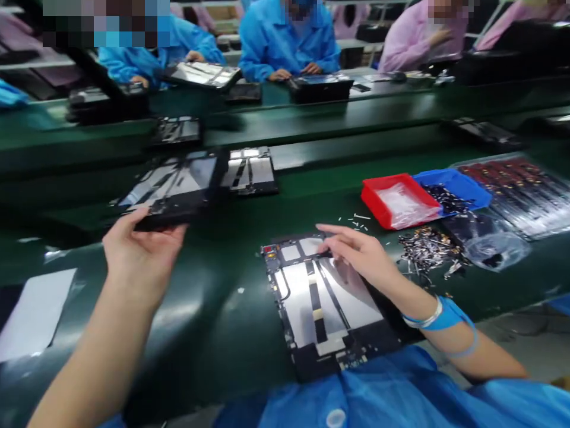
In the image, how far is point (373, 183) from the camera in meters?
0.37

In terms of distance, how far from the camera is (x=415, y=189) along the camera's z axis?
0.36m

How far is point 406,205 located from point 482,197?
6.21 inches

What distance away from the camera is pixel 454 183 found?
0.39 meters

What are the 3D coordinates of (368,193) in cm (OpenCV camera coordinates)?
(17.6, -5.7, 37.2)

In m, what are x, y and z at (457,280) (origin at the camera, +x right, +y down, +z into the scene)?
(0.307, 0.157, 0.298)

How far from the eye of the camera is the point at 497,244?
0.28 metres

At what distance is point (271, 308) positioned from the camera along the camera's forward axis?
28.7 centimetres

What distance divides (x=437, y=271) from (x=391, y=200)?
20.1cm

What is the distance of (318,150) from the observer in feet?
1.91

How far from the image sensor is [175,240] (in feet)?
0.91

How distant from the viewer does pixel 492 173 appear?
401mm

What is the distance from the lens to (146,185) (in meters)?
0.32

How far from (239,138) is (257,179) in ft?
1.25

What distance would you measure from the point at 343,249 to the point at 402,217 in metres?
0.18

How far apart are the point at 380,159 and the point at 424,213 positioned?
10.44 inches

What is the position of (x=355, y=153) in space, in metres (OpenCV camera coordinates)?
(0.216, -0.246, 0.540)
